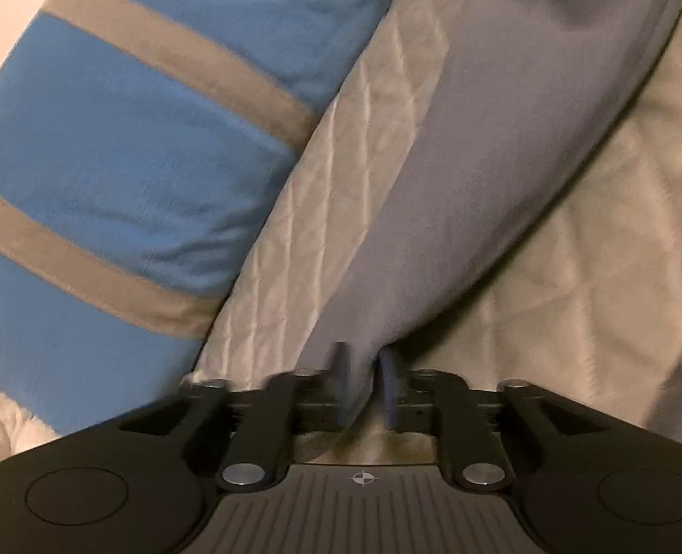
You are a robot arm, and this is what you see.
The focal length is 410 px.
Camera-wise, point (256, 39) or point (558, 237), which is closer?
point (558, 237)

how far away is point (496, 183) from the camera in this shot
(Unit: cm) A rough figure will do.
16

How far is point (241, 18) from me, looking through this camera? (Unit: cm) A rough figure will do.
28

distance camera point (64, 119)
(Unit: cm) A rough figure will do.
27

